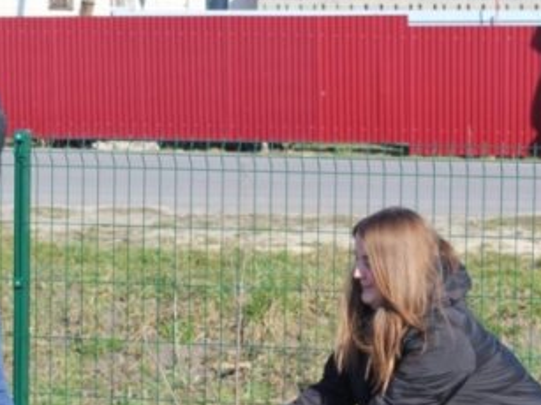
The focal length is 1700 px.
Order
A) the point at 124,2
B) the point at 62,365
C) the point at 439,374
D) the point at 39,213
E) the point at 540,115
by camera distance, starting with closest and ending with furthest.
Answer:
the point at 439,374 → the point at 62,365 → the point at 39,213 → the point at 540,115 → the point at 124,2

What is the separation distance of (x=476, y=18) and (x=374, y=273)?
1916 centimetres

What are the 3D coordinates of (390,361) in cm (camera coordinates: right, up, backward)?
(33, -44, -470)

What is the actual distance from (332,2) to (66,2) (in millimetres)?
13011

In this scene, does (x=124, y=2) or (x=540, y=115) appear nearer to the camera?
(x=540, y=115)

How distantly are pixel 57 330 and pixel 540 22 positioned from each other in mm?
16352

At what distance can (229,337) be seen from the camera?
8.89m

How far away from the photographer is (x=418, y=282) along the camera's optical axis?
4644 mm

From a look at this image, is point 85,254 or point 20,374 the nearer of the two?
point 20,374

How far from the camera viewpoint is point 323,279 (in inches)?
377

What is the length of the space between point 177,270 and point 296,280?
0.73 meters

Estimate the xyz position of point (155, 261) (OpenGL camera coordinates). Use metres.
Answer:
(-0.68, -0.35, -10.14)

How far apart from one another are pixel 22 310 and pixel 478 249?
447 cm

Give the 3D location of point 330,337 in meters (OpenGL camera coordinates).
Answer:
(0.31, -0.70, -8.84)

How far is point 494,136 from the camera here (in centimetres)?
2037

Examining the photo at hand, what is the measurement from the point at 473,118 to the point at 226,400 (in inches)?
512

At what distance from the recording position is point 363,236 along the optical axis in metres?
4.66

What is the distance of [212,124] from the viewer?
70.3 feet

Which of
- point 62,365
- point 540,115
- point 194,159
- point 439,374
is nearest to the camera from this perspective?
point 439,374

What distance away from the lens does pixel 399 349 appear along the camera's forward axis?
470cm

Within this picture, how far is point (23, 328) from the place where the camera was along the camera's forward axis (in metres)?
6.72

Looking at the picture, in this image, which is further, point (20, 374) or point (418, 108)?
point (418, 108)

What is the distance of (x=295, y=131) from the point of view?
2144 centimetres
